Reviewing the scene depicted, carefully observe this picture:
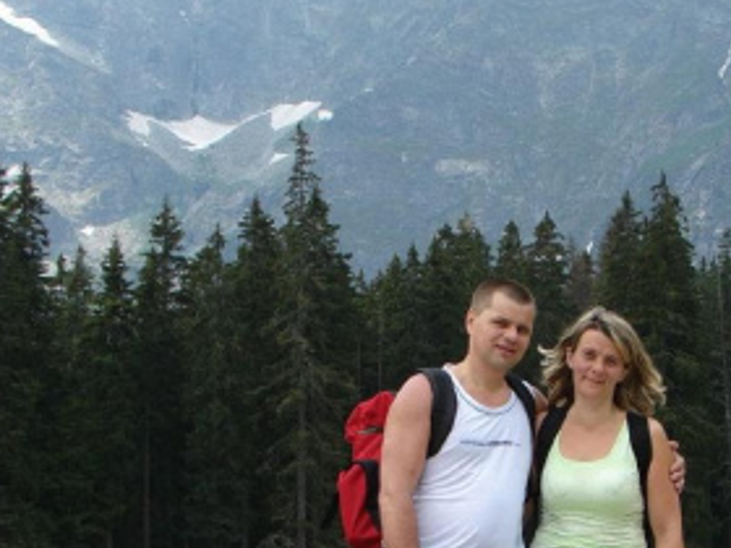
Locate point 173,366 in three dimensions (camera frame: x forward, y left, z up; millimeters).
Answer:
(56628, 7108, -3471)

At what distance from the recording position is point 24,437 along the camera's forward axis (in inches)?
1940

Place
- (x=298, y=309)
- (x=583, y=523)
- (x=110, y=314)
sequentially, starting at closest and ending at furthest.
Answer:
(x=583, y=523) < (x=298, y=309) < (x=110, y=314)

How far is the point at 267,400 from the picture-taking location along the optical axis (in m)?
52.0

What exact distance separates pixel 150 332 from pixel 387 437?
169ft

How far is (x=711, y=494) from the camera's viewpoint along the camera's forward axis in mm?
65874

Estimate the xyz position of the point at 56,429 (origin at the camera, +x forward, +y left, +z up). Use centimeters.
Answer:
(5173, 1045, -529)

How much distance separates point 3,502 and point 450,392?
43.2 metres

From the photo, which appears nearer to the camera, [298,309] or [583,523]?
[583,523]

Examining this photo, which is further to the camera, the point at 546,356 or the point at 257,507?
the point at 257,507

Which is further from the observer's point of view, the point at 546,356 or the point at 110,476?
the point at 110,476

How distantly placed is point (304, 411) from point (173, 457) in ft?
39.2

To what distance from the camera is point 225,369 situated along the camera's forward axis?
2121 inches

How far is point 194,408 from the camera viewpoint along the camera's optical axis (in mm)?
54659

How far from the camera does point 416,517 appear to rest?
5.62 m

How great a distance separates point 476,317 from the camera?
5945 millimetres

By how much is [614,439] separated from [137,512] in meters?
51.4

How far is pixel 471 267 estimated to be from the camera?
2455 inches

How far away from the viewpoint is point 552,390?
604 centimetres

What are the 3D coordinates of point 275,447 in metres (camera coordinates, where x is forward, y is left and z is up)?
(48.02, 2.86, -5.53)

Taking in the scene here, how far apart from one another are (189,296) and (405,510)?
176ft

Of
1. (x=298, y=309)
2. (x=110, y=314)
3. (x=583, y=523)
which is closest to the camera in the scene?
(x=583, y=523)

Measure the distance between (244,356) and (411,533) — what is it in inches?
1924
